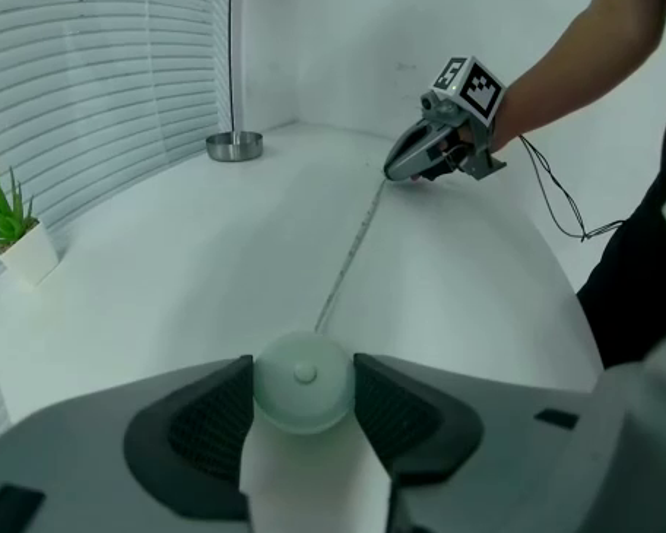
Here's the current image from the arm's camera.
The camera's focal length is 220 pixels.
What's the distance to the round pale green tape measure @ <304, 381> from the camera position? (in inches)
approximately 3.8 inches
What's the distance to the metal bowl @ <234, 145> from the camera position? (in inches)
approximately 12.0 inches
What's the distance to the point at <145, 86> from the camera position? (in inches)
approximately 7.8 inches
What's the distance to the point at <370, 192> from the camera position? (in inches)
approximately 11.7 inches
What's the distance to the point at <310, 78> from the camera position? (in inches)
approximately 20.1 inches
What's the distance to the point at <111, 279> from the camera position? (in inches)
approximately 5.4 inches
